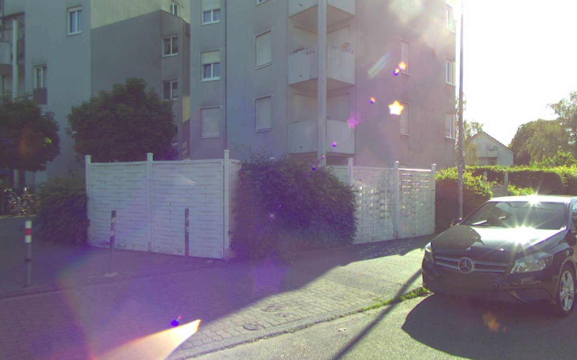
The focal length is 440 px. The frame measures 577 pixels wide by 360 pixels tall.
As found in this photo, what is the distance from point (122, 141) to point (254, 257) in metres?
9.47

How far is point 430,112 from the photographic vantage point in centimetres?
2120

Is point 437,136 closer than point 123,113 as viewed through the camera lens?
No

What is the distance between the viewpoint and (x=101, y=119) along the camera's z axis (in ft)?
49.3

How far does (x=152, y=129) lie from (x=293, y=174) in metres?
8.43

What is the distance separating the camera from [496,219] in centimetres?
756

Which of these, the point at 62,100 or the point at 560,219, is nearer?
the point at 560,219

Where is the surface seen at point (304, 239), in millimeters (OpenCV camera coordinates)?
(341, 1190, 8977)

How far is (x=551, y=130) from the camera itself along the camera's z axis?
52.8m

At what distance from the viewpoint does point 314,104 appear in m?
18.9

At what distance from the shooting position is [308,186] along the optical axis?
8982mm

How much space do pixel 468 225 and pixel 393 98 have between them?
1360cm

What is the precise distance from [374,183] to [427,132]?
11324 millimetres

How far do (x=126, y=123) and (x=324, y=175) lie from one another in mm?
8825

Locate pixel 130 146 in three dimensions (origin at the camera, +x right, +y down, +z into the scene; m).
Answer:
(-5.65, -1.16, 15.64)

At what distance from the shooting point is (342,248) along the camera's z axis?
947 cm

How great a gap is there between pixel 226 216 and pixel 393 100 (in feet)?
43.0

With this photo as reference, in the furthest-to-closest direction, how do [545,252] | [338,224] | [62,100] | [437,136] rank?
[62,100] > [437,136] > [338,224] > [545,252]

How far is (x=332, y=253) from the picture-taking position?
8.97 metres

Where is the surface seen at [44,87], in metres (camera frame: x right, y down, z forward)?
(-13.37, -4.85, 23.91)

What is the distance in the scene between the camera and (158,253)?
8.64 metres

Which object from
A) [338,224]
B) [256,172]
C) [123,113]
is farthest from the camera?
[123,113]

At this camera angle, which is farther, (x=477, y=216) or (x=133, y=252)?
(x=133, y=252)
